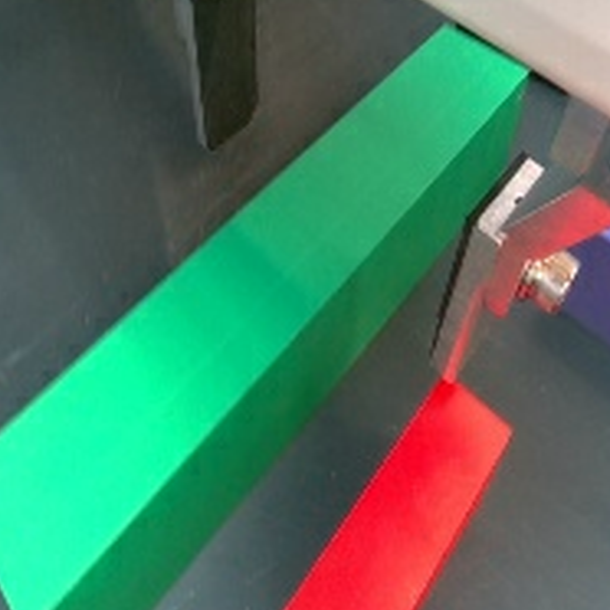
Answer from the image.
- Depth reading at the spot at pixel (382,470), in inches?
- 4.8 in
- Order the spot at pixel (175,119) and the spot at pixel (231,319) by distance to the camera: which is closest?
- the spot at pixel (231,319)
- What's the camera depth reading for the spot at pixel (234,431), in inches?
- 5.1 in
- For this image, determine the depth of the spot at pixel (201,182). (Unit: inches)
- 7.1 in
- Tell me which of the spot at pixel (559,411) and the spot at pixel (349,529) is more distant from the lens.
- the spot at pixel (559,411)
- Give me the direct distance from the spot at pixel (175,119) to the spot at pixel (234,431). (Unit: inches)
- 3.4 in
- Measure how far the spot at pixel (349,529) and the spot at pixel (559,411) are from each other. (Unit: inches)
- 3.4 in
